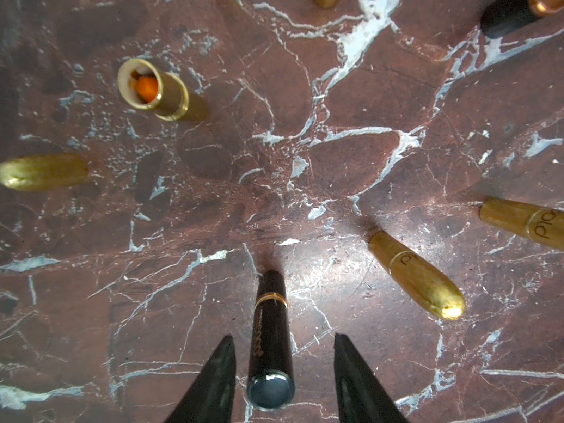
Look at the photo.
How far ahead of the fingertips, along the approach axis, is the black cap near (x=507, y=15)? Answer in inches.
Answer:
about 3.9in
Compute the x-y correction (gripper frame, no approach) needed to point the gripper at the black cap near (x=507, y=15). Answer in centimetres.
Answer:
12.2cm to the right; 11.9cm up
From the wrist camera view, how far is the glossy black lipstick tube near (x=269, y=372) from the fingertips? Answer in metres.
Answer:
about 0.012m
